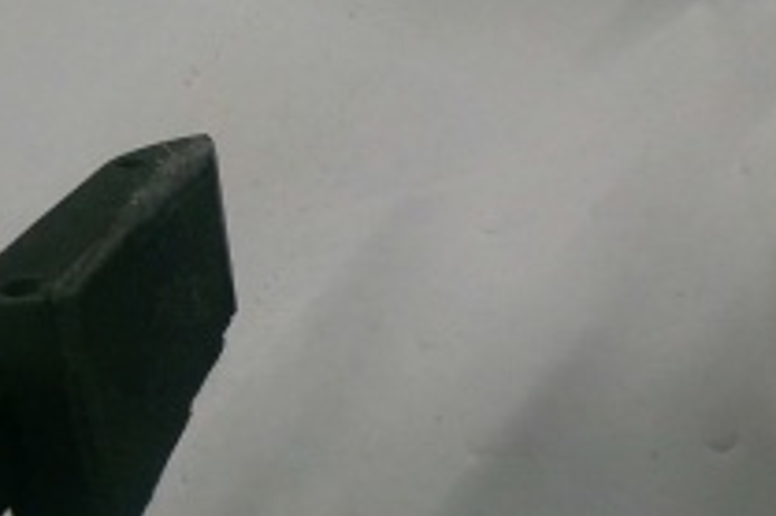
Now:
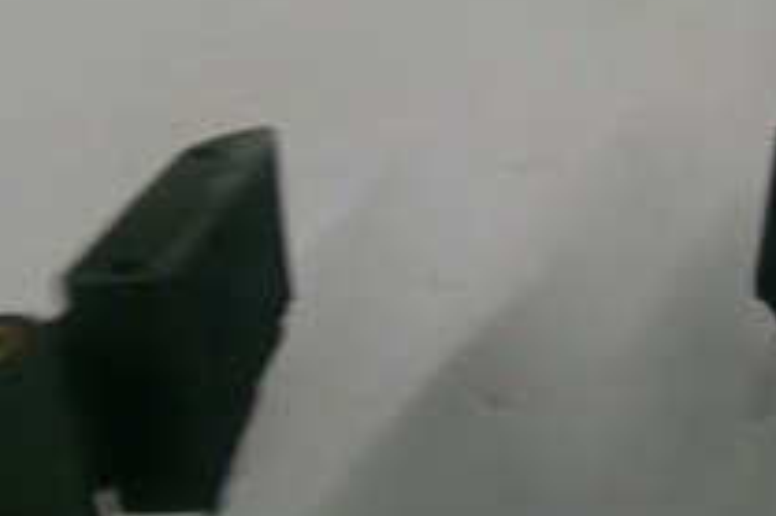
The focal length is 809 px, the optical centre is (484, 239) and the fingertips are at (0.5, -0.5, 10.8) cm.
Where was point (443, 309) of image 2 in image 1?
[431, 368]
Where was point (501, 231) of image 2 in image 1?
[481, 291]
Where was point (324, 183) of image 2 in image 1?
[321, 257]
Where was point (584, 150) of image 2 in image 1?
[555, 210]
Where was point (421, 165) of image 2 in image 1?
[407, 234]
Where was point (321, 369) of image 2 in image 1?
[319, 429]
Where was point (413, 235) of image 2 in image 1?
[402, 299]
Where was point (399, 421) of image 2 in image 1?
[392, 473]
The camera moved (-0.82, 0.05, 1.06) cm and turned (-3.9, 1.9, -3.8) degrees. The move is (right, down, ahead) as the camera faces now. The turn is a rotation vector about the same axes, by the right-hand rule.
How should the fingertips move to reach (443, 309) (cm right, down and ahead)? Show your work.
In image 1: (431, 368)
Lens distortion: small
Corrected for the turn = (431, 368) rotated by (3.9, -1.9, 3.8) degrees = (398, 308)
Disparity in x = 398 − 443 = -45 px
Pixels from centre = 398 − 484 = -86 px
Depth = (focal length × move right − pixels from centre × move ahead) ÷ disparity = (809 × (-0.82) − (-86) × 1.06) ÷ (-45) = (-663.38 − (-91.16)) ÷ (-45) = -572.22 ÷ (-45) = 12.7 cm
Right of the camera = (x − centre x) × depth ÷ focal length = (443 − 484) × 12.7 ÷ 809 = -0.6 cm
Down from the camera = (y − centre y) × depth ÷ focal length = (309 − 239) × 12.7 ÷ 809 = 1.1 cm
Offset = (right, down, depth) − fingertips = (-0.6, 1.1, 12.7) − (0.5, -0.5, 10.8) = (-1.1, 1.6, 1.9) cm
Between the fingers? no
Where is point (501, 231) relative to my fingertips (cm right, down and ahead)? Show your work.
In image 1: (481, 291)
Lens distortion: small
Corrected for the turn = (481, 291) rotated by (3.9, -1.9, 3.8) degrees = (453, 235)
Disparity in x = 453 − 501 = -48 px
Pixels from centre = 453 − 484 = -31 px
Depth = (focal length × move right − pixels from centre × move ahead) ÷ disparity = (809 × (-0.82) − (-31) × 1.06) ÷ (-48) = (-663.38 − (-32.86)) ÷ (-48) = -630.52 ÷ (-48) = 13.1 cm
Right of the camera = (x − centre x) × depth ÷ focal length = (501 − 484) × 13.1 ÷ 809 = 0.3 cm
Down from the camera = (y − centre y) × depth ÷ focal length = (231 − 239) × 13.1 ÷ 809 = -0.1 cm
Offset = (right, down, depth) − fingertips = (0.3, -0.1, 13.1) − (0.5, -0.5, 10.8) = (-0.2, 0.4, 2.3) cm
Between the fingers? no
